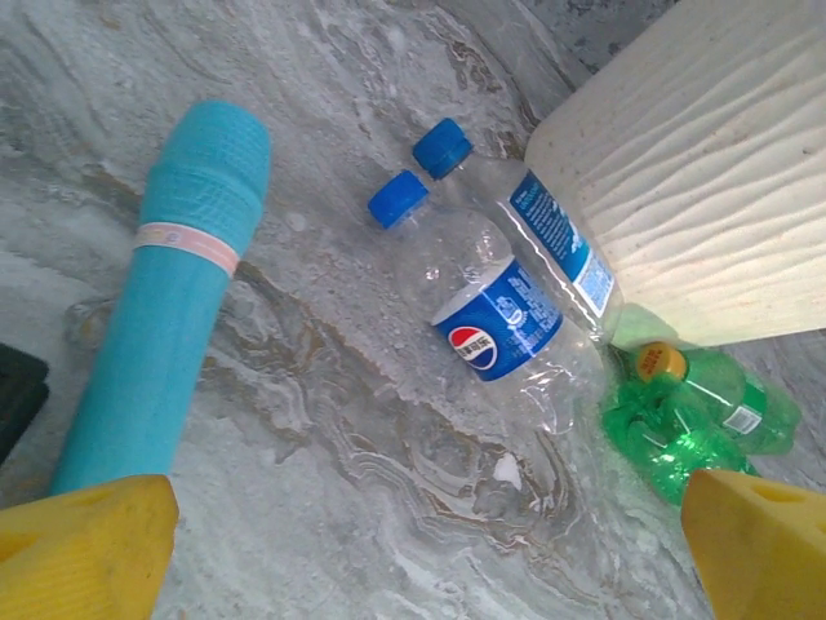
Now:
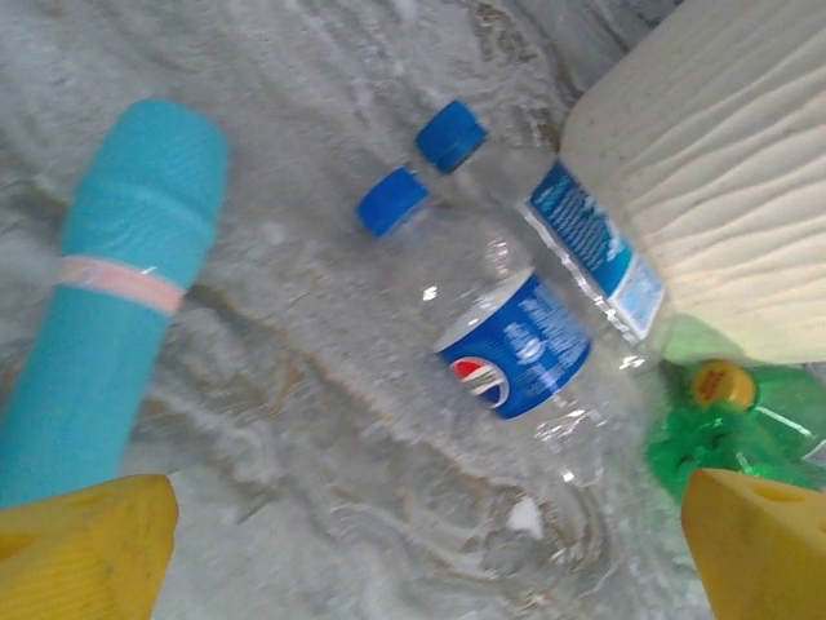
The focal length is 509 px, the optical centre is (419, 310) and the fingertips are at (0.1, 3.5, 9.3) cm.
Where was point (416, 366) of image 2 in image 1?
[416, 339]
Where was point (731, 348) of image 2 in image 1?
[666, 330]
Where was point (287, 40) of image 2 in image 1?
[302, 61]
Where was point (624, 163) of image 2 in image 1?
[579, 176]
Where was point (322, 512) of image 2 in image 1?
[344, 457]
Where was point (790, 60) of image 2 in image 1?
[705, 97]
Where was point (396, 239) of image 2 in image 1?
[400, 230]
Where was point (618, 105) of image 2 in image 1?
[573, 130]
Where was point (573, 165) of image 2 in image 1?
[539, 177]
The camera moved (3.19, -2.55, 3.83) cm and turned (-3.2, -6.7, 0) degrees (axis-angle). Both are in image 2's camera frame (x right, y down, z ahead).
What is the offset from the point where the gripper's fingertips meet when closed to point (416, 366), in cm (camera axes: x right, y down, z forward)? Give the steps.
Same point in image 1: (416, 339)
Lens distortion: small
Without the rotation = (416, 339) rotated by (3.2, 6.7, 0) degrees = (476, 311)
Parallax in x = 476 − 416 = 60 px
Pixels from centre = 476 − 419 = 57 px
Depth = (focal length × move right − pixels from centre × move ahead) / parallax = (509 × 3.19 − 57 × 3.83) / 60 = (1623.71 − 218.31) / 60 = 1405.4 / 60 = 23.4 cm
Right of the camera = (x − centre x) × depth / focal length = (416 − 419) × 23.4 / 509 = -0.1 cm
Down from the camera = (y − centre y) × depth / focal length = (366 − 310) × 23.4 / 509 = 2.6 cm
From the fingertips = (right, down, depth) − fingertips = (-0.1, 2.6, 23.4) − (0.1, 3.5, 9.3) = (-0.2, -0.9, 14.1) cm
Between the fingers? no
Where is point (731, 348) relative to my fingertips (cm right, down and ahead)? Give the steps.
Same point in image 1: (666, 330)
Lens distortion: small
Without the rotation = (666, 330) rotated by (3.2, 6.7, 0) degrees = (744, 302)
Parallax in y = 302 − 348 = -46 px
Pixels from centre = 302 − 310 = -8 px
Depth = (focal length × move down − pixels from centre × move ahead) / parallax = (509 × (-2.55) − (-8) × 3.83) / (-46) = (-1297.95 − (-30.64)) / (-46) = -1267.31 / (-46) = 27.6 cm
Right of the camera ≈ 17.1 cm
Down from the camera ≈ 2.0 cm
From the fingertips = (right, down, depth) − fingertips = (17.1, 2.0, 27.6) − (0.1, 3.5, 9.3) = (17.0, -1.5, 18.3) cm
Between the fingers? no
